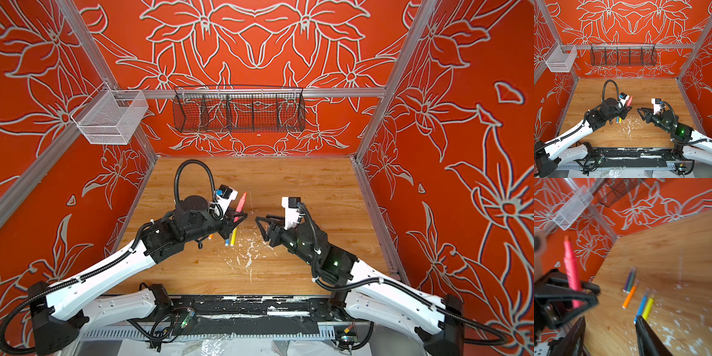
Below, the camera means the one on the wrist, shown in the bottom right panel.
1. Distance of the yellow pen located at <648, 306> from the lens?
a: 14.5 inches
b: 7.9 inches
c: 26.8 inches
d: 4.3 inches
a
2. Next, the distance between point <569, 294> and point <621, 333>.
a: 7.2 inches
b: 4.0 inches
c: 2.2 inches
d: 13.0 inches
d
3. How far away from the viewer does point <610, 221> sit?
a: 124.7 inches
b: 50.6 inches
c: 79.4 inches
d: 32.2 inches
d
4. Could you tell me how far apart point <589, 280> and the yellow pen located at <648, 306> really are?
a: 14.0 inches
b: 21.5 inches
b
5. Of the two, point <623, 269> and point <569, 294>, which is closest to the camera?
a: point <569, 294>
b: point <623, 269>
a
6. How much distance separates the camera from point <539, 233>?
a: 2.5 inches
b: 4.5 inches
b
